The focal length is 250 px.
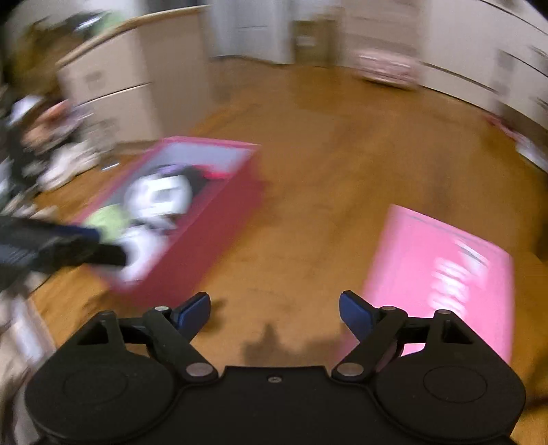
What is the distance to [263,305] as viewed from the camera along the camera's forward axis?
32.5cm

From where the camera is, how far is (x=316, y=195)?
0.453 m

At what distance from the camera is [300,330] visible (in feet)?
0.978

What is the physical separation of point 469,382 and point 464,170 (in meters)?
0.639

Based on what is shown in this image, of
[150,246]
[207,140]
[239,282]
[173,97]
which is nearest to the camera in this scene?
[150,246]

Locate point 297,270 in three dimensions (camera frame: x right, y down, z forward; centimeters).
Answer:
(3.3, 4.6, 35.5)

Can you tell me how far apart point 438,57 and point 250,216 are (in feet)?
3.728

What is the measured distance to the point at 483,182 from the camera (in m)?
0.451

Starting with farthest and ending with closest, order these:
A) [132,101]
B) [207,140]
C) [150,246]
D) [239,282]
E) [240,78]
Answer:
[240,78], [132,101], [207,140], [239,282], [150,246]

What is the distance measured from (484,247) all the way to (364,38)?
1.204 m

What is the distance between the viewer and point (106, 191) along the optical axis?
35.4 centimetres

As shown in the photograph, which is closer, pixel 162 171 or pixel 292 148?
pixel 162 171

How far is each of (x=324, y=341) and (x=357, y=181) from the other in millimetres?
313

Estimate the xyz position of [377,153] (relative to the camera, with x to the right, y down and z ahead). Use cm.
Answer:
(23.9, -19.6, 53.2)

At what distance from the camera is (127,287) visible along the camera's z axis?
226 mm

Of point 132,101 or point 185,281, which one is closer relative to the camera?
point 185,281

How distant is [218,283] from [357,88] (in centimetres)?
90.7

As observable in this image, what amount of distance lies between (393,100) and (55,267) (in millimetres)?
1005

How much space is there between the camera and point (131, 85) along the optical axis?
45.2cm

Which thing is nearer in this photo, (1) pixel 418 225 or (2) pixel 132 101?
(1) pixel 418 225

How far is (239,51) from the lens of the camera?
146.7cm

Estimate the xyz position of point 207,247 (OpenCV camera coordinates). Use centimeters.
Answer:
(-8.9, 1.2, 33.5)

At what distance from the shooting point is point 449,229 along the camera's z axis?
1.010 ft
